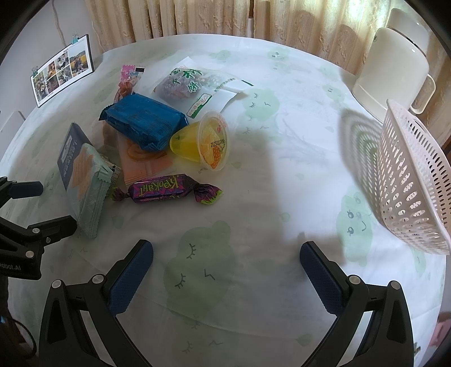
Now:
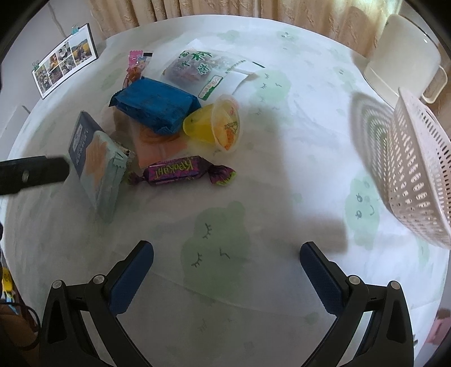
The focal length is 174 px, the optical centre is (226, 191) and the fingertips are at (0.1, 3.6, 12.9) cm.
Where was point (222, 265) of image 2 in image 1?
[207, 287]
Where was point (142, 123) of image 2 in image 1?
[129, 138]
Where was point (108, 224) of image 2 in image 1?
[92, 239]
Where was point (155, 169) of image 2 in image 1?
[140, 185]
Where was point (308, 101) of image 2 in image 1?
[297, 119]
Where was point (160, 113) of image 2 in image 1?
[147, 129]
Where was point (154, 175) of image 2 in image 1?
[138, 192]
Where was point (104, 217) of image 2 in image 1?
[88, 231]
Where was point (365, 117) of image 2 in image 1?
[354, 133]
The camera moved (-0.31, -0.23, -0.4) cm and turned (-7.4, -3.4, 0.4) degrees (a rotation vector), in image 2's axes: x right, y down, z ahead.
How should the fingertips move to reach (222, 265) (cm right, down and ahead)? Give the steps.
Match in image 1: (207, 287)
Lens distortion: too large to triangulate
Depth ≈ 11.1 cm
Right of the camera ≈ -0.2 cm
Down from the camera ≈ 5.1 cm
From the fingertips = (right, down, depth) - fingertips = (-0.2, 5.1, 11.1) - (0.1, 3.6, 12.9) = (-0.3, 1.5, -1.8) cm
Between the fingers? yes
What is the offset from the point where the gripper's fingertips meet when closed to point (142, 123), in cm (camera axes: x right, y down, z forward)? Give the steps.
Match in image 1: (129, 138)
Lens distortion: too large to triangulate
Depth ≈ 13.8 cm
Right of the camera ≈ -7.7 cm
Down from the camera ≈ -6.3 cm
From the fingertips = (right, down, depth) - fingertips = (-7.7, -6.3, 13.8) - (0.1, 3.6, 12.9) = (-7.8, -9.9, 0.9) cm
Between the fingers? no
